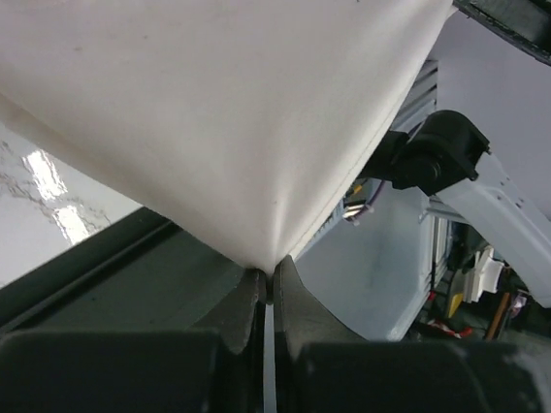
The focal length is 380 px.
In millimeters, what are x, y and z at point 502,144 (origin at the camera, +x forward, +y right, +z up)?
(687, 410, 112)

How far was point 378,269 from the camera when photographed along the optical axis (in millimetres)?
674

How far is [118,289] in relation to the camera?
11.12 inches

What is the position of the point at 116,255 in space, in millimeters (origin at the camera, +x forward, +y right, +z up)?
(277, -116, -36)

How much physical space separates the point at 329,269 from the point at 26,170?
1.304 ft

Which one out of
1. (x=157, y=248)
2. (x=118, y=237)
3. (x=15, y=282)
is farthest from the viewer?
(x=157, y=248)

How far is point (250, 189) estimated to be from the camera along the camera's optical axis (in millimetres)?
142

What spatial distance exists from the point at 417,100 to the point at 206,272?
494 millimetres

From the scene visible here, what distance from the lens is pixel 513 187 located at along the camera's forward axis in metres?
0.419

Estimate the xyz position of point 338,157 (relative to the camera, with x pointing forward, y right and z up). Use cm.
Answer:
(16.0, 2.6, 2.0)

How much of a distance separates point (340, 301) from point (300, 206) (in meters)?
0.471

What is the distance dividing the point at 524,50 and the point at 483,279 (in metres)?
1.238

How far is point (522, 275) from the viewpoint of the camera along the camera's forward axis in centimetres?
43.6

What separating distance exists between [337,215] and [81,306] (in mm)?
339

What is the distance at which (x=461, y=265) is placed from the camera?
1.040 meters

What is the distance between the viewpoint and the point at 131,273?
11.36 inches

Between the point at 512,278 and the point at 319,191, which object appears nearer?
the point at 319,191

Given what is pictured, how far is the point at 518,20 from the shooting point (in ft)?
0.797

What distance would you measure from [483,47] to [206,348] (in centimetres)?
74.3

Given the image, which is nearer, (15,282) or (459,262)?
(15,282)

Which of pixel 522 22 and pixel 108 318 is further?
pixel 108 318

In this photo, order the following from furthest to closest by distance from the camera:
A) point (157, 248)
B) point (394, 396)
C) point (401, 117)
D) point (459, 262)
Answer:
point (459, 262) > point (401, 117) > point (157, 248) > point (394, 396)

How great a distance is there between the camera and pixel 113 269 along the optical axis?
10.89 inches
